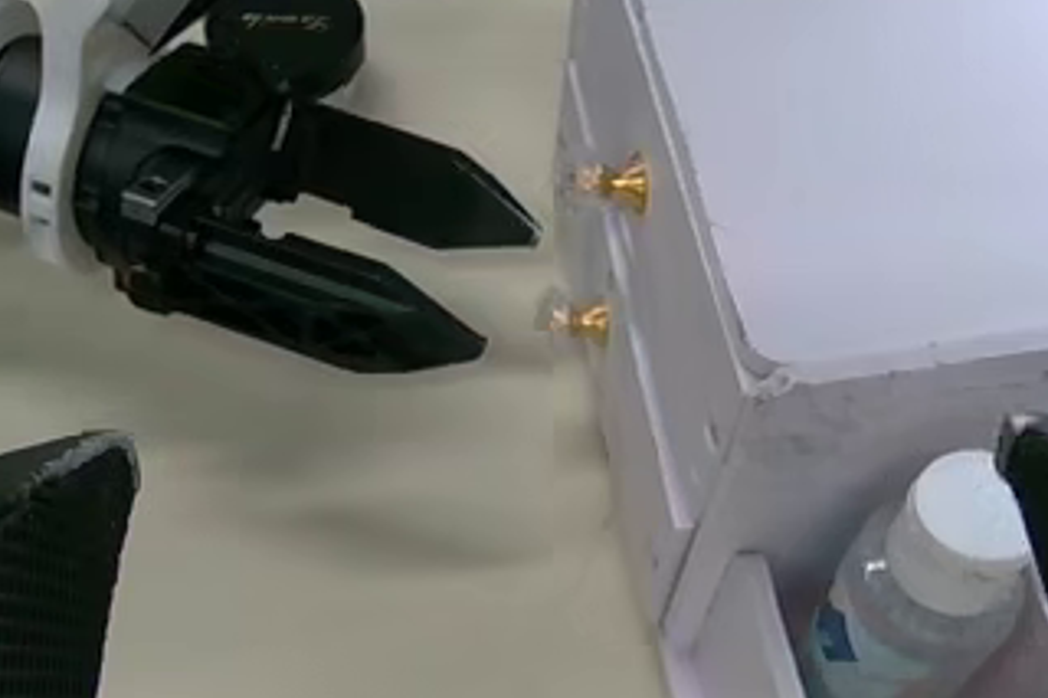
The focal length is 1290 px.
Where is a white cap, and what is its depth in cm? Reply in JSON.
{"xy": [954, 545], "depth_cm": 21.2}
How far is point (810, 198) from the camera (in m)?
0.250
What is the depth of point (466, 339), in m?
0.295
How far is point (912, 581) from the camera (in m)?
0.224
